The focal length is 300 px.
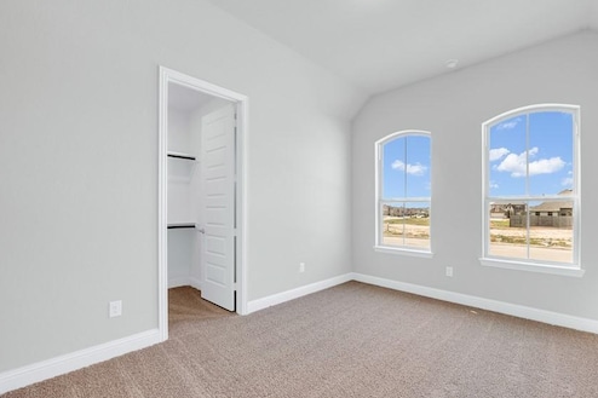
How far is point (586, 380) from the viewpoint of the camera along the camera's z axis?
1.81 meters

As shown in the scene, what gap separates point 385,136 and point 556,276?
2.59 m

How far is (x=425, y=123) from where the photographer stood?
3.79 metres

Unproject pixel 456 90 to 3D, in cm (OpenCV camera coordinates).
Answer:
(192, -131, 350)

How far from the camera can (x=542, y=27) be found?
265 cm

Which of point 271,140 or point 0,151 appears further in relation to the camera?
point 271,140

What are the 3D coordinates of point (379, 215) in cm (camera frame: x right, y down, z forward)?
(123, 26, 438)

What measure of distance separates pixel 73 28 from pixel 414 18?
2.64m

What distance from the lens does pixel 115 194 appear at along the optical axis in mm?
2409

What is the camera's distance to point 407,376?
197 cm

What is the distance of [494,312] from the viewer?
10.1ft

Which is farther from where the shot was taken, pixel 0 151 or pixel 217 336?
pixel 217 336

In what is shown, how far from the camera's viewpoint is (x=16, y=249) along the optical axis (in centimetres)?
202

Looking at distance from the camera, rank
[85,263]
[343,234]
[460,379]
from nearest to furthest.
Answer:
[460,379] → [85,263] → [343,234]

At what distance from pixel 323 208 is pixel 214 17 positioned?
8.12 feet

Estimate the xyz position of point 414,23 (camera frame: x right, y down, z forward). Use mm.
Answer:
(1076, -1602, 2716)

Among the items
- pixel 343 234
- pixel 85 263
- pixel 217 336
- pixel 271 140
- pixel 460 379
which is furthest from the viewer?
pixel 343 234

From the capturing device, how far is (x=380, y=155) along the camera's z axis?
14.4ft

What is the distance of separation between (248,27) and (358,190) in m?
2.61

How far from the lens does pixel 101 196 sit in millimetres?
2344

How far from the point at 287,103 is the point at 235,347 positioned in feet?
8.74

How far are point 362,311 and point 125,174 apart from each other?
2613mm

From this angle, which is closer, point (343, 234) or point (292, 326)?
point (292, 326)
